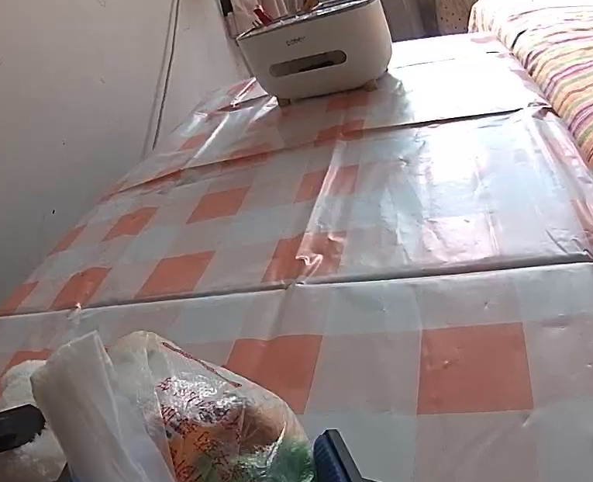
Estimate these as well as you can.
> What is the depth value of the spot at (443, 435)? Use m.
0.193 m.
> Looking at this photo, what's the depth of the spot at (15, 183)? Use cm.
68.6 cm.
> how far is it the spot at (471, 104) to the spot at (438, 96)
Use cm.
5.7 cm.
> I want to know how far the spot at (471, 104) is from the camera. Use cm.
49.1 cm.
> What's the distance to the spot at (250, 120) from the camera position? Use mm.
669 mm.
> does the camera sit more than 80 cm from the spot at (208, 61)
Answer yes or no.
Yes.
